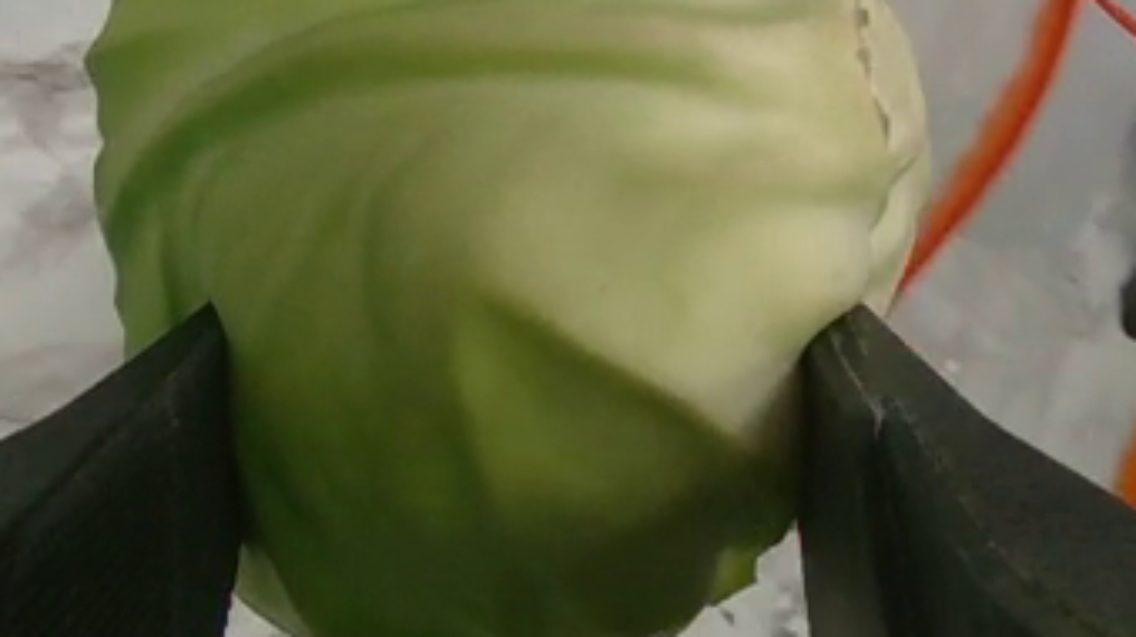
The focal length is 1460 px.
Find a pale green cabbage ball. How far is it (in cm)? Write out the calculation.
Pixel: (507, 72)
Opposite edges: (230, 341), (905, 44)
Apparent span = sqrt((905 - 230)^2 + (341 - 44)^2) = 737 px
Physical span ≈ 6.8 cm
Distance from the camera = focal length * physical span / apparent span = 1460 * 6.8 / 737 = 13.5 cm
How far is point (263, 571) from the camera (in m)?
0.138
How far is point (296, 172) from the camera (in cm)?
12.6
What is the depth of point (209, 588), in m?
0.122
